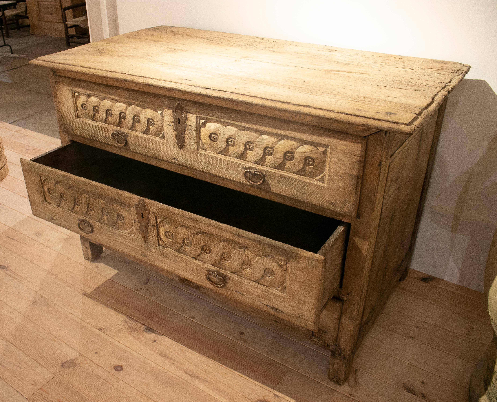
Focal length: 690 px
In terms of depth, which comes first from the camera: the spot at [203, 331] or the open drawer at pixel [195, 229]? the open drawer at pixel [195, 229]
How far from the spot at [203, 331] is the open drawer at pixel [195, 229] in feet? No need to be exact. 2 ft
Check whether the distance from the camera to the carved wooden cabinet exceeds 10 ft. nope
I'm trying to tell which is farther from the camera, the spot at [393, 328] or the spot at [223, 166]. the spot at [393, 328]
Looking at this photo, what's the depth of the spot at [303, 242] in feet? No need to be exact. 8 ft
